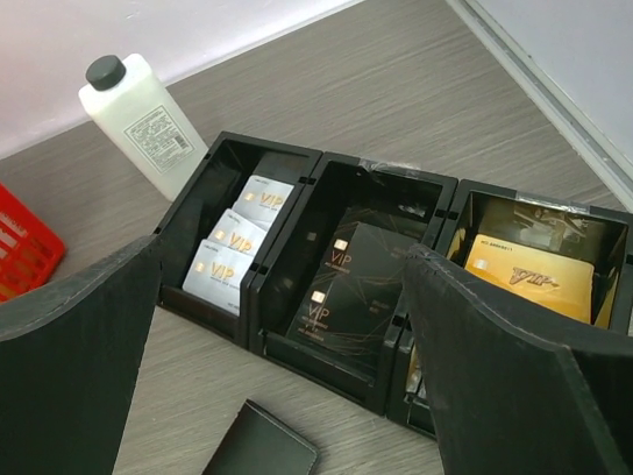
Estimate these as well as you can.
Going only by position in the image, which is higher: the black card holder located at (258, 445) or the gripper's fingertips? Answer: The gripper's fingertips are higher in the image.
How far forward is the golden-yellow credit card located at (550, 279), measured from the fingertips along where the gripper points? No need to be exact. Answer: 9 centimetres along the approach axis.
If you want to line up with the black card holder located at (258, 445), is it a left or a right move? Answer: The answer is left.
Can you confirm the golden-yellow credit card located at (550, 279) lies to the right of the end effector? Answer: yep
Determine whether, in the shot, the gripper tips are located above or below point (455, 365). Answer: The gripper tips appear above point (455, 365) in the shot.
